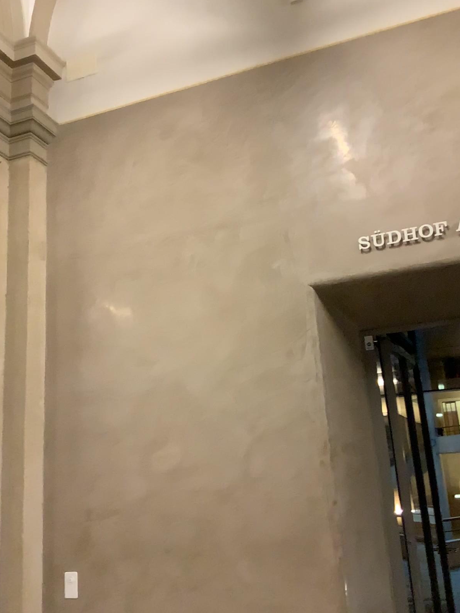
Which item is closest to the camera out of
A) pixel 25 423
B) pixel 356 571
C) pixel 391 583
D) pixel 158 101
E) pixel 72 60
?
pixel 356 571

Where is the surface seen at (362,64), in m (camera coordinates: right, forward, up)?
(0.79, 3.69, 1.45)

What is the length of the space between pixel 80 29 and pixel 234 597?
3981 mm

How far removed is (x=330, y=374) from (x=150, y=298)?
1216mm

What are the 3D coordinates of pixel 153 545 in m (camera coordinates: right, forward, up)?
(-0.44, 3.51, -1.36)

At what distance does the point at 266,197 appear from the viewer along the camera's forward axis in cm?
373

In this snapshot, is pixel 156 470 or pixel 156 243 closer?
pixel 156 470

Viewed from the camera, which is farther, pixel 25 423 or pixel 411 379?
pixel 411 379

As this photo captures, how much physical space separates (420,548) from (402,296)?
1.97m

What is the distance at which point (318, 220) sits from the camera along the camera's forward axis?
11.7 feet

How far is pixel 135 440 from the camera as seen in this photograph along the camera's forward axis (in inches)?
145

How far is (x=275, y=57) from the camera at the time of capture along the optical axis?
12.8 ft

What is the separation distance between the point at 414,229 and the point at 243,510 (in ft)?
5.89

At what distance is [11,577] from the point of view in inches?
142

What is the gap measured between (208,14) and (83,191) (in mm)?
1467

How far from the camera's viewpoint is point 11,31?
4.34 m

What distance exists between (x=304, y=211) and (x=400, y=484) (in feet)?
6.76

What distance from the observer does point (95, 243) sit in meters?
4.11

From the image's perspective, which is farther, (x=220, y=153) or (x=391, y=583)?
(x=220, y=153)

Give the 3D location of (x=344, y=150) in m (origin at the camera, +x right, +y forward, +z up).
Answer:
(0.67, 3.61, 0.91)

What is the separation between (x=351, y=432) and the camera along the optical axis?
3.55 metres

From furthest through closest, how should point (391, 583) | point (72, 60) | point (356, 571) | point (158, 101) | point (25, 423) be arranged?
1. point (72, 60)
2. point (158, 101)
3. point (25, 423)
4. point (391, 583)
5. point (356, 571)

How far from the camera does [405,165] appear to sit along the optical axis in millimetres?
3460
